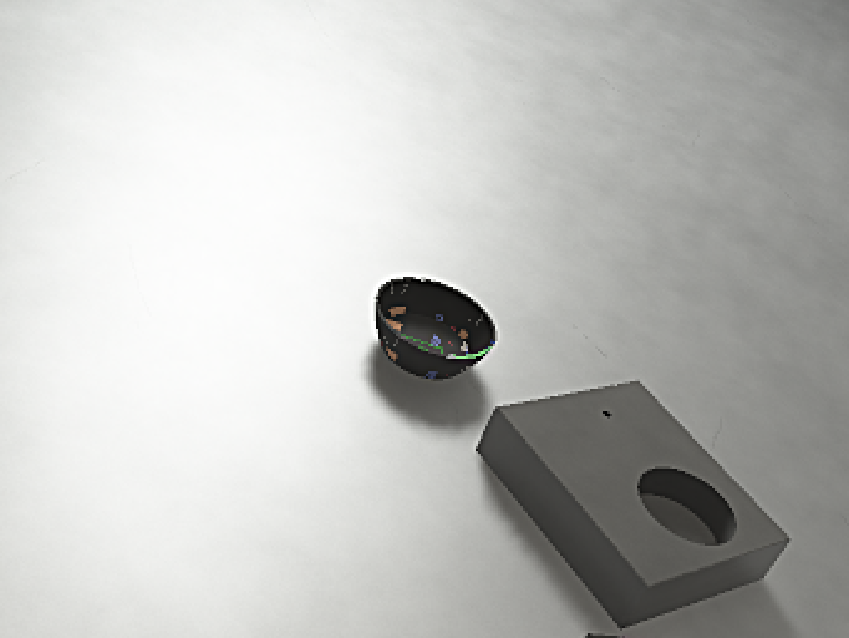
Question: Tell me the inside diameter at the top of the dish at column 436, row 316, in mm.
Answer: 56mm

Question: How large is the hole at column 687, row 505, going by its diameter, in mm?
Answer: 44mm

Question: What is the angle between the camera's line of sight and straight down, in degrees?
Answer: 57 degrees

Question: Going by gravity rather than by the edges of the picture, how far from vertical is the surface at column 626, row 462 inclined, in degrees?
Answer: 90 degrees

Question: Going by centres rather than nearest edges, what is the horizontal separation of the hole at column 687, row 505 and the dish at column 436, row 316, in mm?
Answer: 142mm

